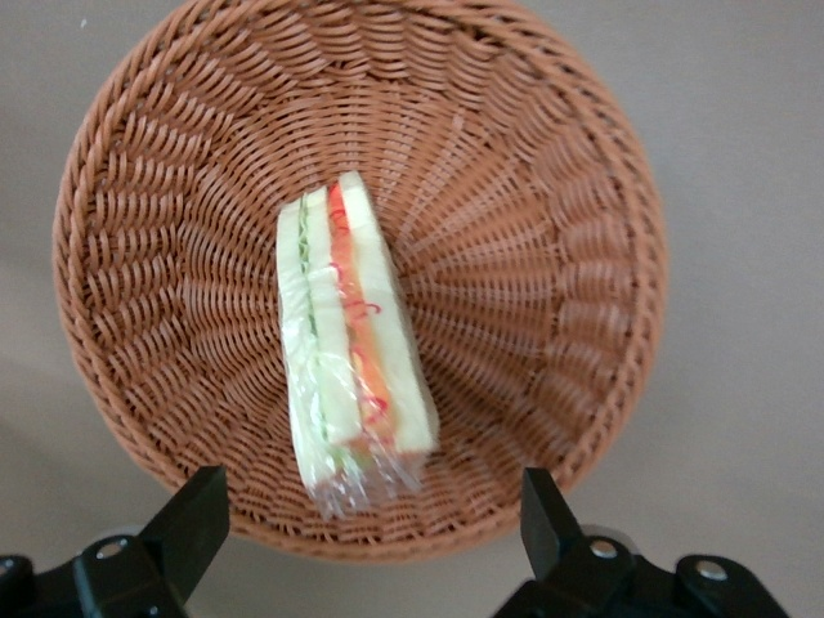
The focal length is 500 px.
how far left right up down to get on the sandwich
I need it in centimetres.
Left 1.4 centimetres, then up 3.2 centimetres.
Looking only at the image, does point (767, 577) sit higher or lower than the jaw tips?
Lower.
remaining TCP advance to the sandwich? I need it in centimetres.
Approximately 4.4 centimetres.
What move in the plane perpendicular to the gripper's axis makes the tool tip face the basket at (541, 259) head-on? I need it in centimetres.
Right 8.2 centimetres, then up 6.4 centimetres.
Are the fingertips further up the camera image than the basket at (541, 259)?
No.
